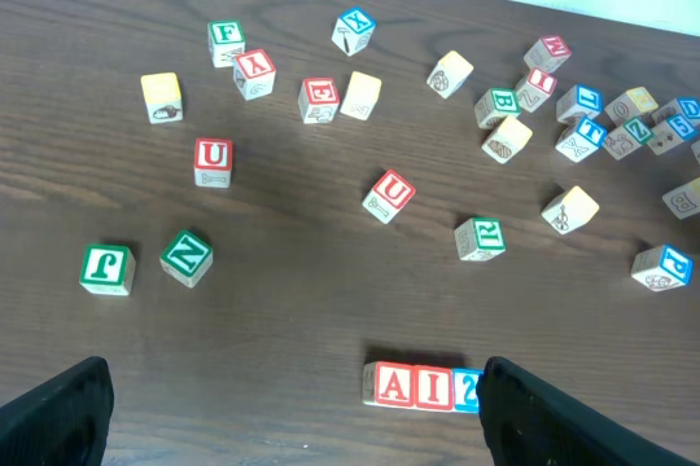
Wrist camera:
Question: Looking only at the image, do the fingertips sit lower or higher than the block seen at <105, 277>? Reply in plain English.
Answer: In the image, the fingertips appear lower than the block seen at <105, 277>.

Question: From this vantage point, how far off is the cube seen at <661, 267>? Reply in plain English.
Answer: The depth of the cube seen at <661, 267> is 386 mm.

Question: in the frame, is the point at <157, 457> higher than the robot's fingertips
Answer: No.

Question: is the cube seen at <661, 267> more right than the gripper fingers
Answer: Yes.

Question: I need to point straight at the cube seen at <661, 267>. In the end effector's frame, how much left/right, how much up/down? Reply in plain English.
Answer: Aligning the claw with the cube seen at <661, 267> in the gripper's frame takes 343 mm to the right and 126 mm down.

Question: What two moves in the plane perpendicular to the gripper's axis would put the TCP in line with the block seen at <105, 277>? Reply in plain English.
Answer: The in-plane displacement from the gripper axis to the block seen at <105, 277> amounts to 132 mm to the left and 88 mm down.

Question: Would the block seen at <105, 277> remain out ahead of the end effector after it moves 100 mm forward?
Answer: Yes.

